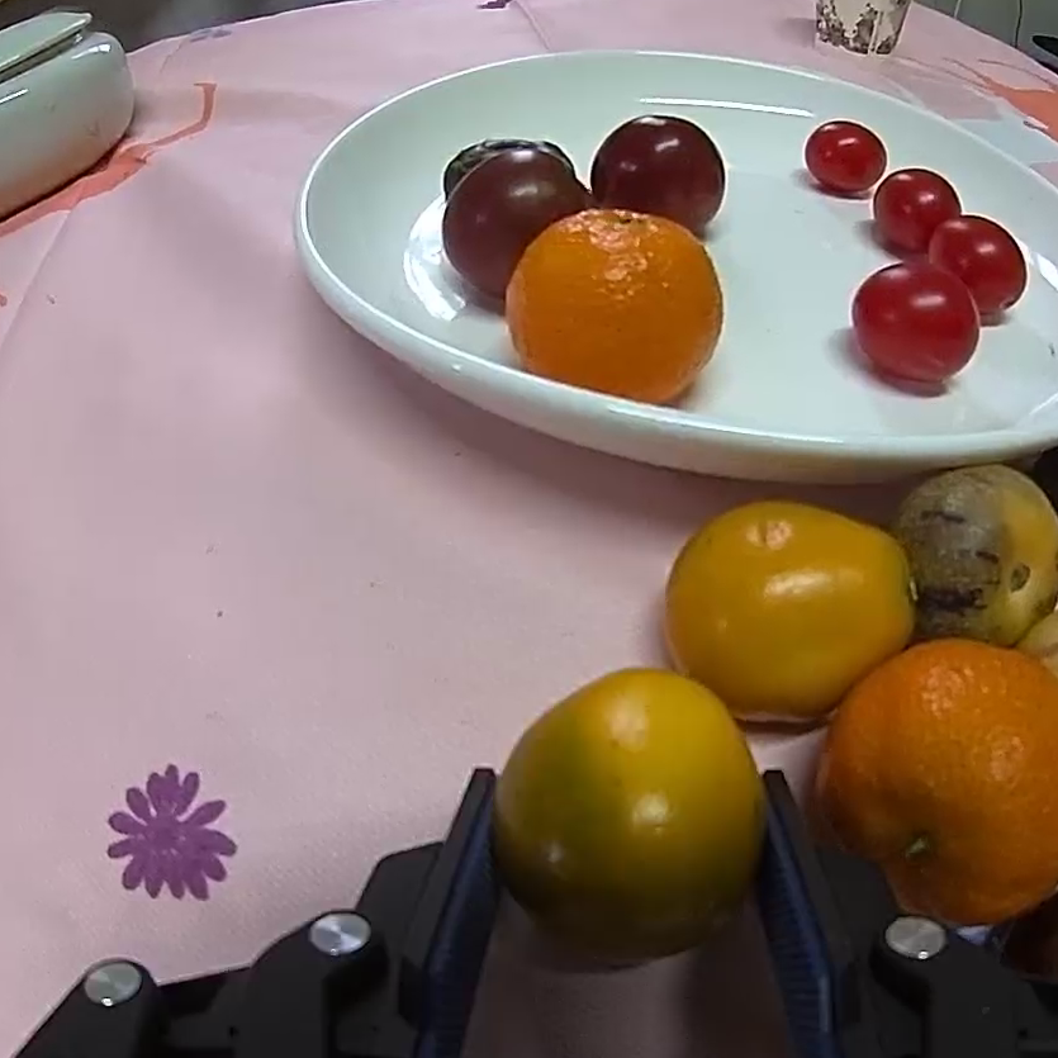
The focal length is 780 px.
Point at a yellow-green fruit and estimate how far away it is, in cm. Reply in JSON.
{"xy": [629, 810], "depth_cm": 9.2}
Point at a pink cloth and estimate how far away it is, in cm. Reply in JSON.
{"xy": [119, 573], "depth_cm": 14.5}
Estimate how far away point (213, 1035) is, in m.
0.064
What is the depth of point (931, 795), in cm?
9.6
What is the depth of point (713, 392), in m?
0.179
